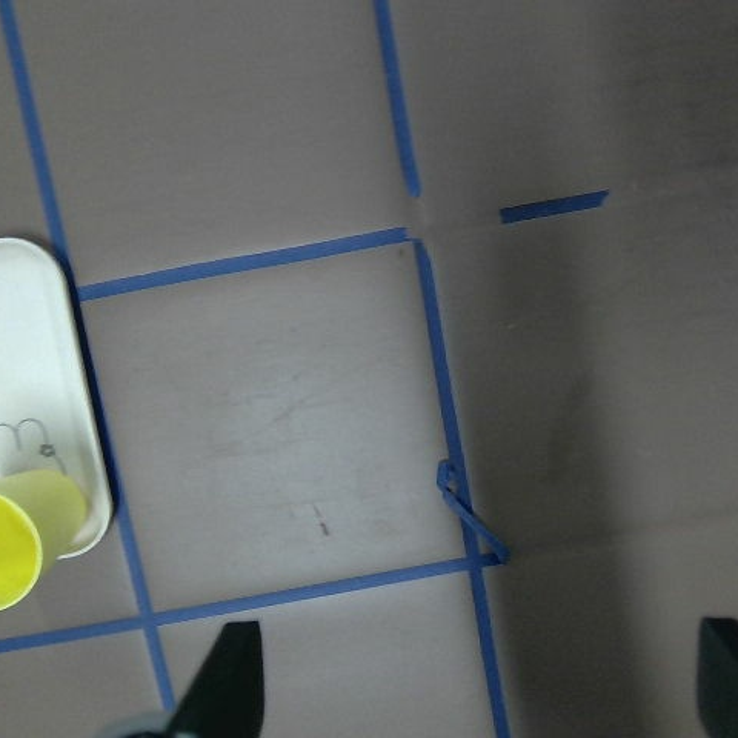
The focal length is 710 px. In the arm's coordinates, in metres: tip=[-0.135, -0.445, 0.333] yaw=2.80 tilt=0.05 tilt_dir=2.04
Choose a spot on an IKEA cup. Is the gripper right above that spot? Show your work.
IKEA cup: at (2, 531)
Going straight down, the gripper lands at: (427, 386)
Offset right in the image ≈ -0.282 m
Offset up in the image ≈ -0.085 m
Image right, in the arm's axes = (cos(yaw), sin(yaw)) = (cos(2.80), sin(2.80)) = (-0.942, 0.335)
Image up, in the arm's axes = (-sin(yaw), cos(yaw)) = (-0.335, -0.942)
Move = offset right * image right + offset up * image up = -0.282 * (-0.942, 0.335) + (-0.085) * (-0.335, -0.942) = (0.294, -0.014) m
Target = tip + move = (-0.135, -0.445) + (0.294, -0.014) = (0.159, -0.459) m
Length of the move = sqrt(0.294^2 + (-0.014)^2) = 0.294 m
Lined up (within 0.02 m)? 0.294 >= 0.02, so no
